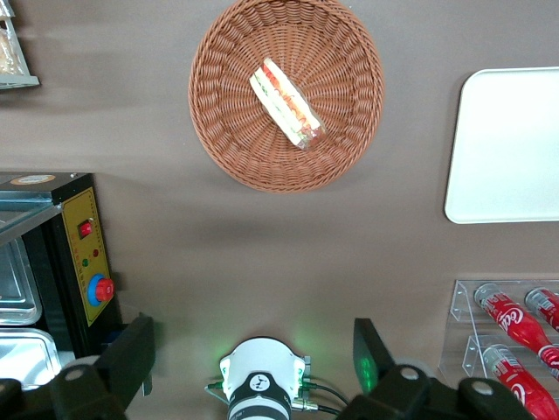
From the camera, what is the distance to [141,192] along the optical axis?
2.028 feet

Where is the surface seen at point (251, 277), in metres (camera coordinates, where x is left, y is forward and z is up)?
(0.062, 0.682, -0.127)

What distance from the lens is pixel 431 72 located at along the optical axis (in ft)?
1.784

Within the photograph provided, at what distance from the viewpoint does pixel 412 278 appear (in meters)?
0.682

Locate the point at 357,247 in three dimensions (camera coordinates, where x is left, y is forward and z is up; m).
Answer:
(-0.147, 0.657, -0.063)

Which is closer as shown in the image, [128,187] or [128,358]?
[128,358]

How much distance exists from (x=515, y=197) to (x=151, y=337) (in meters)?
0.682

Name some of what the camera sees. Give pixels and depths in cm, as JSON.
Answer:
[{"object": "triangular white-bread sandwich", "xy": [285, 103], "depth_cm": 47.1}, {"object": "round reddish-brown wicker basket", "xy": [230, 140], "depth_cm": 56.6}]

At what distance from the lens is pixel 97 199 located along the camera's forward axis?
62.3 centimetres

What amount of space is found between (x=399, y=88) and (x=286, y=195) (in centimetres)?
26.0

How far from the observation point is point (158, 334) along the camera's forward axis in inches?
28.93

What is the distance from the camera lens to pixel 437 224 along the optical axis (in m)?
0.639

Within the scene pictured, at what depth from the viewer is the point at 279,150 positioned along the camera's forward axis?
22.81 inches

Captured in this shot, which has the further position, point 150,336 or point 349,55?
point 349,55

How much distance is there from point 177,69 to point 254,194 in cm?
24.2

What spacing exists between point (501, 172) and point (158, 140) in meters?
0.609

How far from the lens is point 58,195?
0.503m
